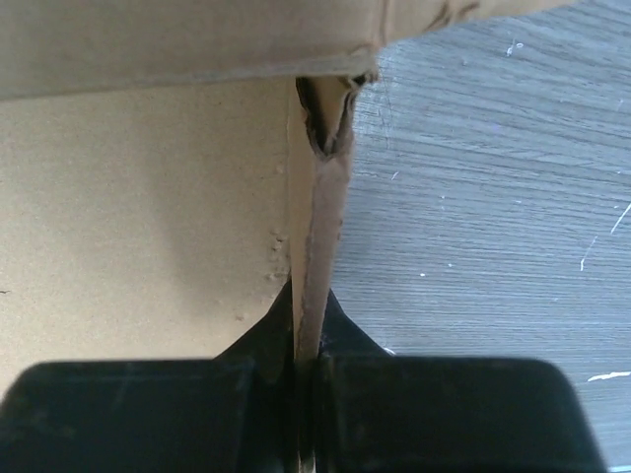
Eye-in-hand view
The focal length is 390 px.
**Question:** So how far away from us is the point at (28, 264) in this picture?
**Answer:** 11.9 centimetres

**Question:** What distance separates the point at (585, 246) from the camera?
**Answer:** 16.5 centimetres

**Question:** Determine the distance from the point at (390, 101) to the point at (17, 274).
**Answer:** 12.6 centimetres

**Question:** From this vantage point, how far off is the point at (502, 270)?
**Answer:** 16.5 centimetres

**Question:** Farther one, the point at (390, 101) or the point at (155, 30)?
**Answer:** The point at (390, 101)

